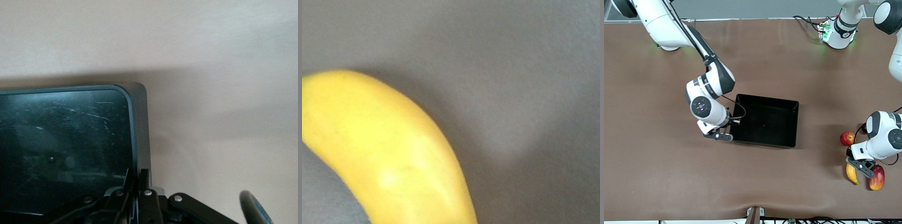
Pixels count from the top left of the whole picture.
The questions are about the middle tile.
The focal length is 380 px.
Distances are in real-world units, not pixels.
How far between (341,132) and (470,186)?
5.8cm

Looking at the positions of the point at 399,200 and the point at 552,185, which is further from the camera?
the point at 552,185

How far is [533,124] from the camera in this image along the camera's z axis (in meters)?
0.156

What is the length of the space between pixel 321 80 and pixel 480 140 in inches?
2.58

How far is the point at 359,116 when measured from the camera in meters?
0.131

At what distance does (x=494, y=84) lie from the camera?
15.9 cm

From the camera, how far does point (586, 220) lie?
0.151 metres

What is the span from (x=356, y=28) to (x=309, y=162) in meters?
0.061

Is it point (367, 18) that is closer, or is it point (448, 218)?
point (448, 218)

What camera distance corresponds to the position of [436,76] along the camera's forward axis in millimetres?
162

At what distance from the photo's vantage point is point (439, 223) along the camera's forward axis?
0.401ft

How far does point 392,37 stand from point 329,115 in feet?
0.158

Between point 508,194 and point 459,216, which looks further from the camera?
point 508,194

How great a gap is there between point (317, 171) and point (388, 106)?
2.21 inches

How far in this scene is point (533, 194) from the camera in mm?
154

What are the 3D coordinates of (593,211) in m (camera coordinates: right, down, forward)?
(0.059, 0.041, 0.151)

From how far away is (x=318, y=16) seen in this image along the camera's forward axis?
0.555ft

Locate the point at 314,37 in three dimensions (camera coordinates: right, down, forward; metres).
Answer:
(-0.059, -0.031, 0.169)

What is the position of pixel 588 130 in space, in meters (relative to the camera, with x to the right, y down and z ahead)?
(0.057, 0.008, 0.154)

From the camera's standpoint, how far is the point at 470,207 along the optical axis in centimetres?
13.1
